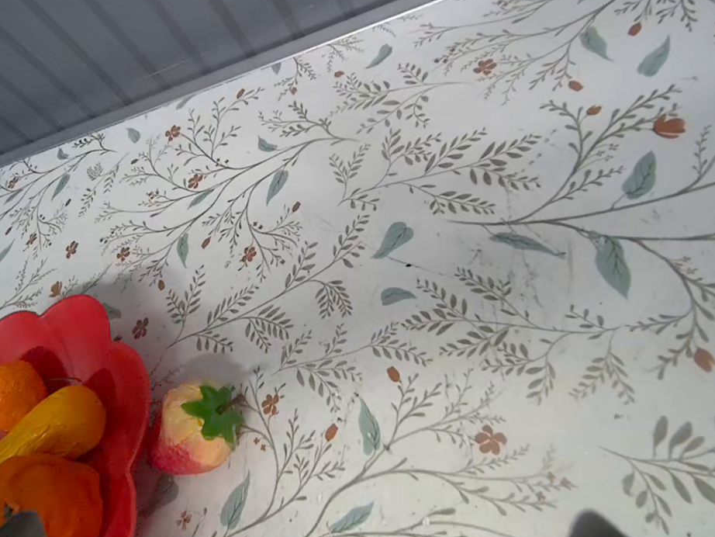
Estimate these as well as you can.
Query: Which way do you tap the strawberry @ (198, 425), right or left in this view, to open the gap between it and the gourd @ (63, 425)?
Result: Right.
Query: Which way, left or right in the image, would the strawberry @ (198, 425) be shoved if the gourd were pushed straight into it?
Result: Right.
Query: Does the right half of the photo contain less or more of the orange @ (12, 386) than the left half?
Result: Less.
